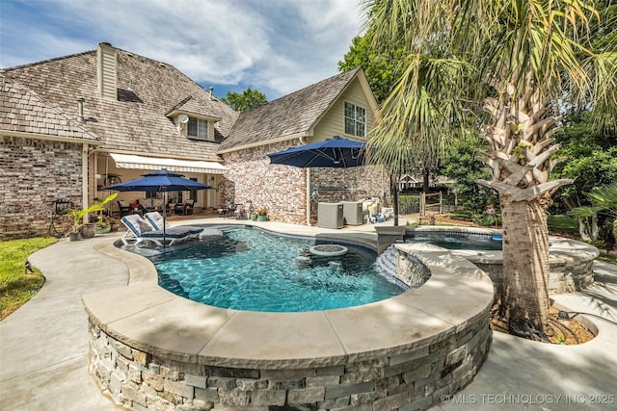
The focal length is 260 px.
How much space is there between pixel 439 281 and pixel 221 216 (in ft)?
58.0

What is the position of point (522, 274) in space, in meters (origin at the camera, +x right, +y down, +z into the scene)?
(3.89, 1.27, 4.75)

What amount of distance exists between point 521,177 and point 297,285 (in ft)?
17.5

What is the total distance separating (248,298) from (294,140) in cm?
1176

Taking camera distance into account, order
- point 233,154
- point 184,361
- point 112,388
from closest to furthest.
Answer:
point 184,361 < point 112,388 < point 233,154

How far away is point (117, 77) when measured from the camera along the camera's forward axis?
63.5ft

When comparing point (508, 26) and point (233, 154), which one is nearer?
point (508, 26)

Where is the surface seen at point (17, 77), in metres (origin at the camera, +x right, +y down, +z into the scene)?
(-17.20, -7.59, 15.42)

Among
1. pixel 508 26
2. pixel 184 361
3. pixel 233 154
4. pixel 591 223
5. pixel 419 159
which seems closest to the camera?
pixel 184 361

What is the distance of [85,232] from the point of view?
448 inches

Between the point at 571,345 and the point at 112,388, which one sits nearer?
the point at 112,388

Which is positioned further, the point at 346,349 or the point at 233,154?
the point at 233,154

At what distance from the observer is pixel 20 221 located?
11875 millimetres

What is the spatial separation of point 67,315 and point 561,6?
9675 millimetres

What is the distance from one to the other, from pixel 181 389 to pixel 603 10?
992cm

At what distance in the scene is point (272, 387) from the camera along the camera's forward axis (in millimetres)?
2484

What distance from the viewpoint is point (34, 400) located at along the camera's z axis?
2885 mm

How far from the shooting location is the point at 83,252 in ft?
28.8

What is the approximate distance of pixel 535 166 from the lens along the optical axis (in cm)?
457

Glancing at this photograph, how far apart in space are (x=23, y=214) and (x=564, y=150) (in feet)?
79.7

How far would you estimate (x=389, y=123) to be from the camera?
4867mm

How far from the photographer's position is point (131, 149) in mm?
16688

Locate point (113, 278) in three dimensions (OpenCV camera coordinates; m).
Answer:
(-4.68, 1.76, 6.25)
